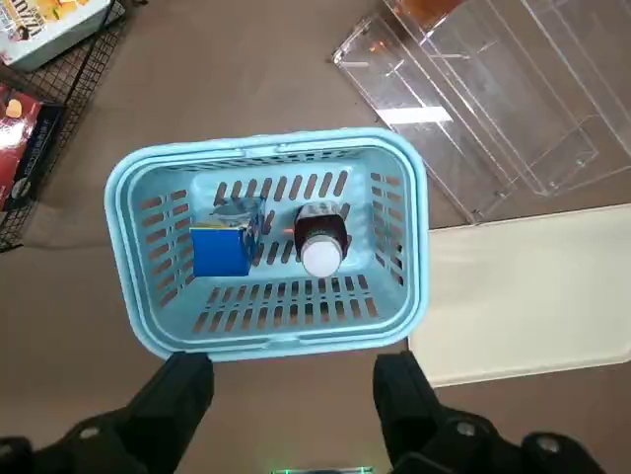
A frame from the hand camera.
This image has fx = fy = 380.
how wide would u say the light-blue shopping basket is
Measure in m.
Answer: Roughly 0.321 metres
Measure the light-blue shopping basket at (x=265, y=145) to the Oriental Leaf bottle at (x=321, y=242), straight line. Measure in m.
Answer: Roughly 0.110 metres
